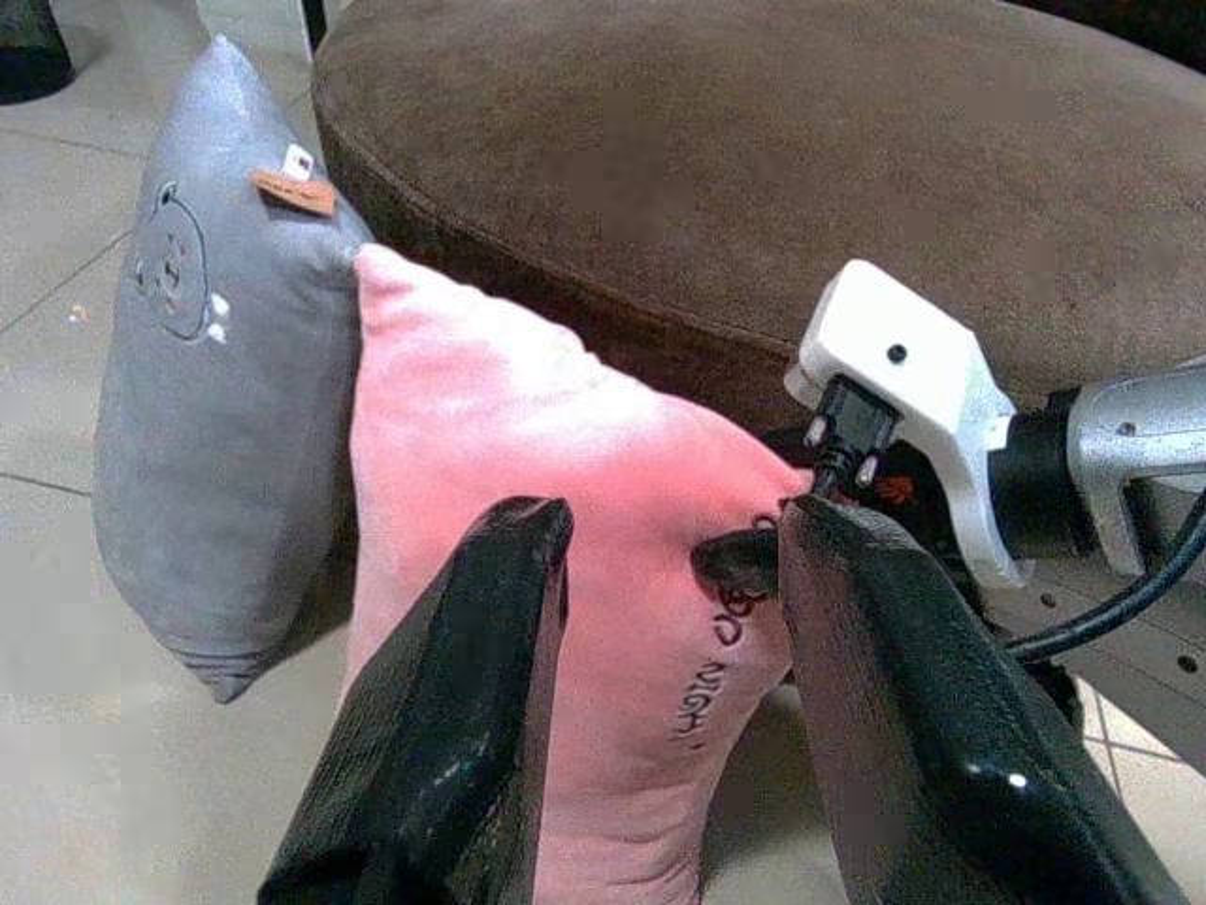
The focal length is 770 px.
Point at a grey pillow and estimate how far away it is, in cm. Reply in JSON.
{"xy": [223, 481], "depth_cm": 44.2}
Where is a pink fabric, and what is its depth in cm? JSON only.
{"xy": [483, 400], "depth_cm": 32.2}
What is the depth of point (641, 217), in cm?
35.1
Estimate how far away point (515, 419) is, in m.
0.314
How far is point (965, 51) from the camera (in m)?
0.449
